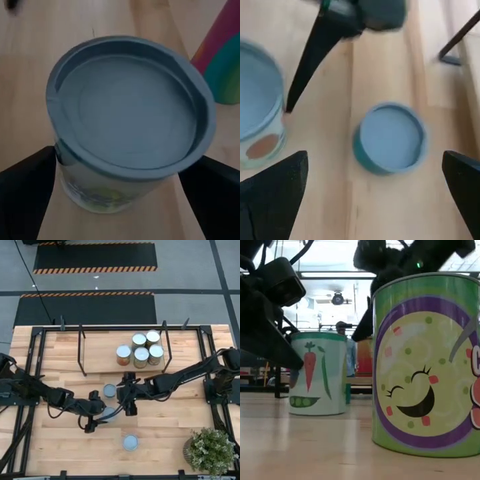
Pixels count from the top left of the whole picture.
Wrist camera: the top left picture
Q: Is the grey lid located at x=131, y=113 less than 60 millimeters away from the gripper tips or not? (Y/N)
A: Y.
